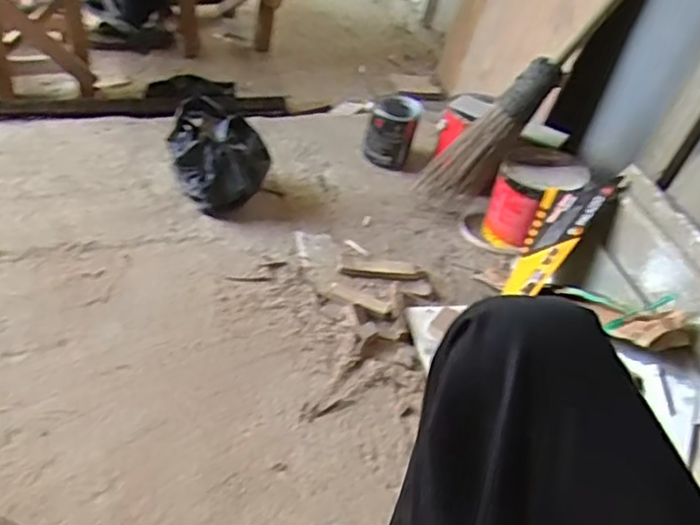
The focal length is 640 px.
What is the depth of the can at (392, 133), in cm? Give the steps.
Endpoints: (401, 95), (378, 168)
Actual span ≈ 17.0 cm
Apparent span = sqrt((401 - 378)^2 + (168 - 95)^2) = 77 px
Depth = focal length * actual span / apparent span = 640 * 17.0 / 77 = 141.3 cm
